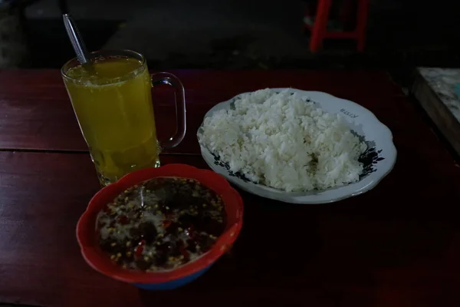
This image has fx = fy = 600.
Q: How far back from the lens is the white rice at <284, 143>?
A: 65.9 cm.
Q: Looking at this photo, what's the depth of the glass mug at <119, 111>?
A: 64.0 cm.
